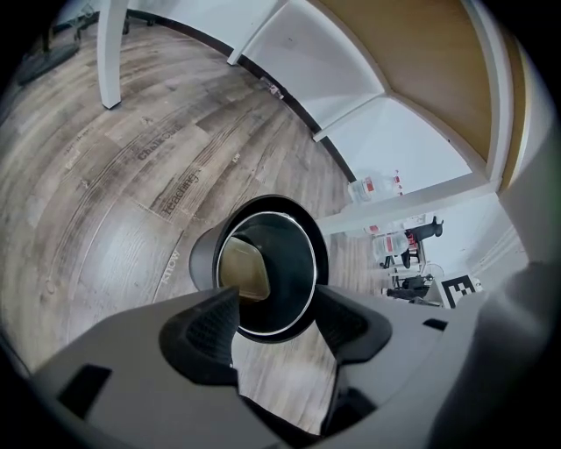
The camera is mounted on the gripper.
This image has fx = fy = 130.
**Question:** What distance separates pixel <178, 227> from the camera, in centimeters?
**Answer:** about 32.9 cm

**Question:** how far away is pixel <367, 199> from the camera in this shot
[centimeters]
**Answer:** about 129.1 cm

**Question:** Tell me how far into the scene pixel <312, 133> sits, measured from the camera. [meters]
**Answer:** about 1.148 m

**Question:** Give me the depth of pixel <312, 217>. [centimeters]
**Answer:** about 27.2 cm

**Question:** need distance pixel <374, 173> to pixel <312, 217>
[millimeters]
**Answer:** about 1552 mm

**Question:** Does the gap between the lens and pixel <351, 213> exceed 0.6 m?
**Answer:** no

